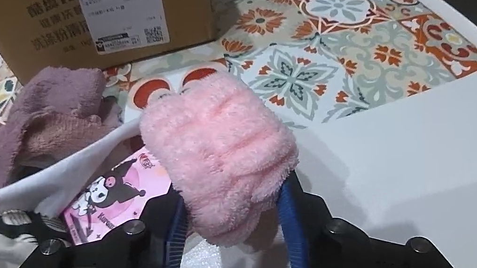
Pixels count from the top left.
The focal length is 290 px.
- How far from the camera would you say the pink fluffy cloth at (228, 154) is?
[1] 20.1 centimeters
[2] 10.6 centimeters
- [2] 10.6 centimeters
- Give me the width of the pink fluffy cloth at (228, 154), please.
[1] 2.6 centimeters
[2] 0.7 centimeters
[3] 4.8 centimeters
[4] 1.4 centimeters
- [3] 4.8 centimeters
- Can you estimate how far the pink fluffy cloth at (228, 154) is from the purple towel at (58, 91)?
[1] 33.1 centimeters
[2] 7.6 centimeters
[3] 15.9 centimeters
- [3] 15.9 centimeters
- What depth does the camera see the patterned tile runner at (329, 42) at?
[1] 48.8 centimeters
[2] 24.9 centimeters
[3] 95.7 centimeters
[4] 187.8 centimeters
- [2] 24.9 centimeters
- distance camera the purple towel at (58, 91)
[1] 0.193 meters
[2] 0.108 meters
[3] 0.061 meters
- [1] 0.193 meters
